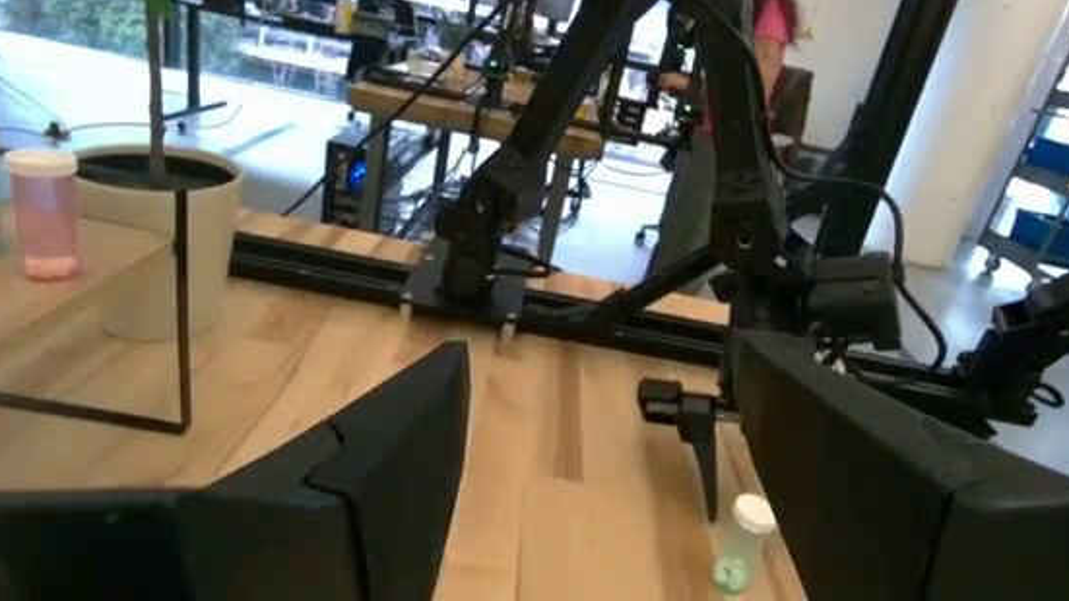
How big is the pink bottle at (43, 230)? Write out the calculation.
True span ≈ 6.4 cm
Edge pixels: (40, 151), (45, 280)
Apparent span = √((45 - 40)² + (280 - 151)²) = 129 px
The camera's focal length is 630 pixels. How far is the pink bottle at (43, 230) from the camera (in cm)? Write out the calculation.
Distance from the camera = focal length × true span / apparent span = 630 × 6.4 / 129 = 31.3 cm
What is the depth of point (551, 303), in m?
0.711
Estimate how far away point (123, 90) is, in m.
3.837
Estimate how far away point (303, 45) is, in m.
4.023
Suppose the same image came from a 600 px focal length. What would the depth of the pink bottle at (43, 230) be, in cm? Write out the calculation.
Distance from the camera = focal length × true span / apparent span = 600 × 6.4 / 129 = 29.8 cm
